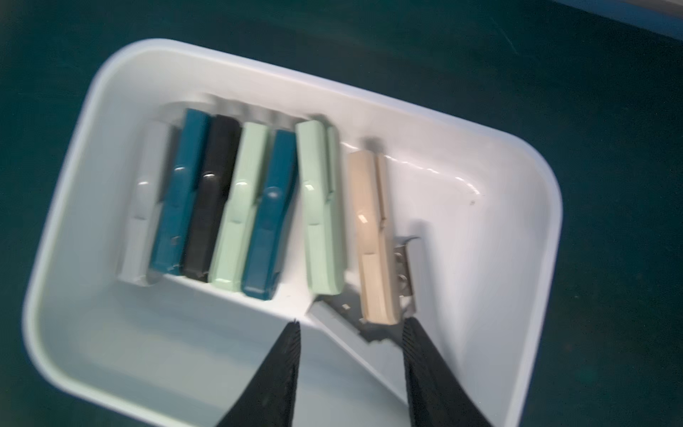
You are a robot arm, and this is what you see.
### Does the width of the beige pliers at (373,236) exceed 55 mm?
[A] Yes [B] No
B

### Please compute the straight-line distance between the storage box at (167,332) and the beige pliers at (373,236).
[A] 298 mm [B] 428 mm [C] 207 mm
C

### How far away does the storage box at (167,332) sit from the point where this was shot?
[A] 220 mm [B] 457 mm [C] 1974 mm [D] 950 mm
A

